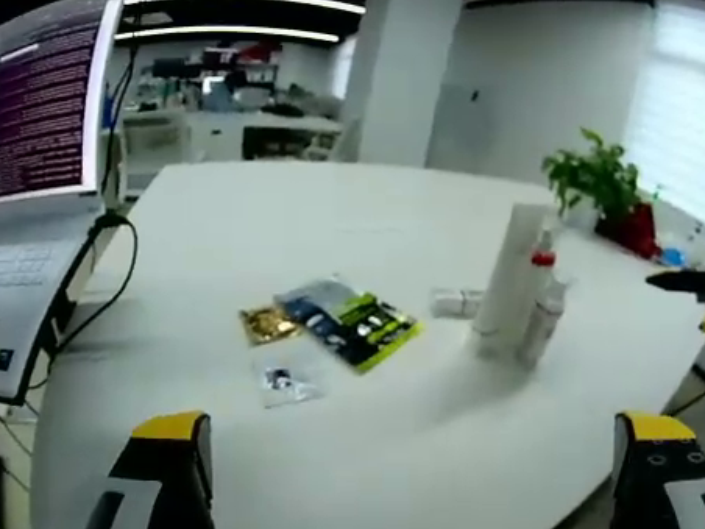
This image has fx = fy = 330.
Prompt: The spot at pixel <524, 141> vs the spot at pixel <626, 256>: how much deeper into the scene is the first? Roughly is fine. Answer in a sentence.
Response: That's about 185 cm.

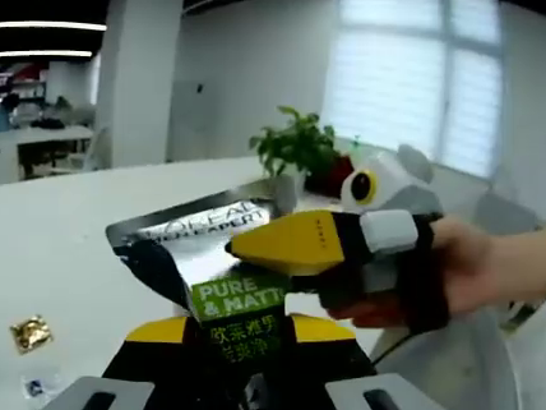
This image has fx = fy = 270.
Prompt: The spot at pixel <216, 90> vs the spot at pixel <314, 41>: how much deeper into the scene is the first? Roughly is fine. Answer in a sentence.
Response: That's about 78 cm.

